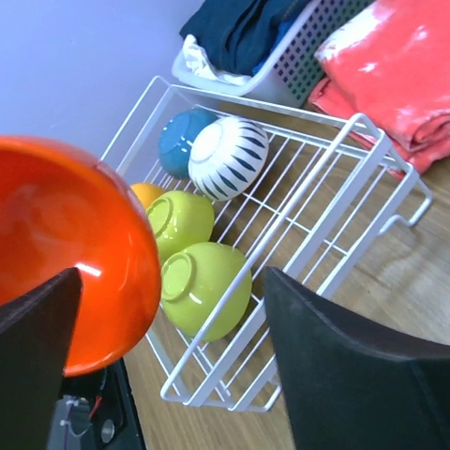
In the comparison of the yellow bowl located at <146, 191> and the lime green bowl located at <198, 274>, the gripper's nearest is the lime green bowl.
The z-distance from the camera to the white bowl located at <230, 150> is 427 millimetres.
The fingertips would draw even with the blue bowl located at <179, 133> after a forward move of 367 millimetres.
